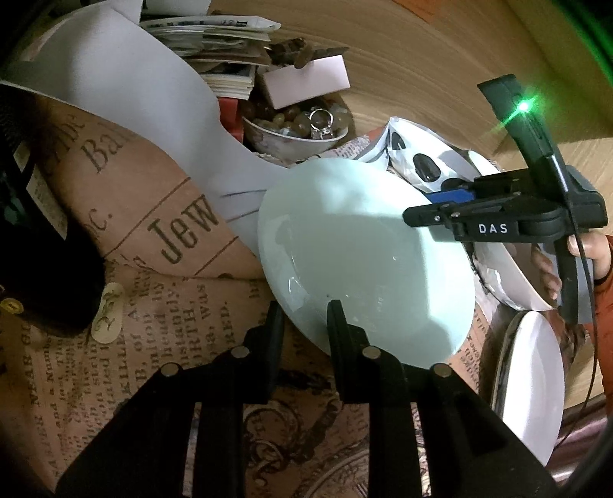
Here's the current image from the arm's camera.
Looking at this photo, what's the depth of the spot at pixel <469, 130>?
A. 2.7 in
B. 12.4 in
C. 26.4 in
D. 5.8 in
B
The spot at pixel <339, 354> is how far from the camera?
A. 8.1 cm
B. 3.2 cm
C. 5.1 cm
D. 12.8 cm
A
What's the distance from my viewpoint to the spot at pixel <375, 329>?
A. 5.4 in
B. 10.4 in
A
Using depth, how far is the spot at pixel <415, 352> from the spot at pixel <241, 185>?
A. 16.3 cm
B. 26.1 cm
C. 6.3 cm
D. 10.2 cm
A
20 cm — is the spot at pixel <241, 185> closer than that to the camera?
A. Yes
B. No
A
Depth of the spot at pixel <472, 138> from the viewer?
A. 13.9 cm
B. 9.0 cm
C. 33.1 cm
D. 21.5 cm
C
